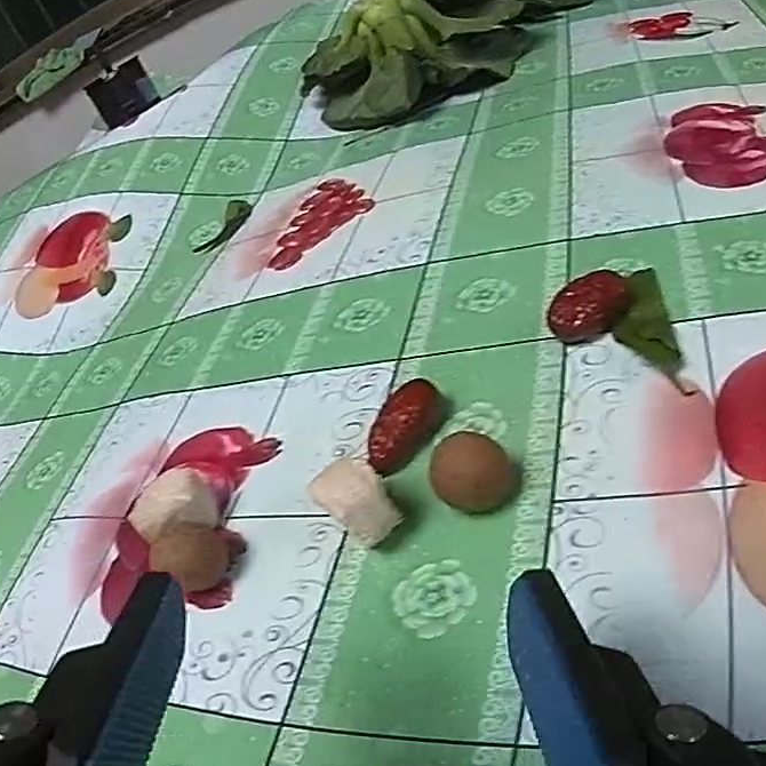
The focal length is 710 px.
Moving the green leaf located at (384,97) so it sits at the brown round fruit located at (473,475): farther from the camera, or closer to the camera?
Answer:
closer
Which way in the image, up or down, should the robot move the green leaf to put it at the brown round fruit located at (473,475)?
Answer:
down
Quick check: is the brown round fruit located at (473,475) more than 10 mm wide?
Answer:
yes
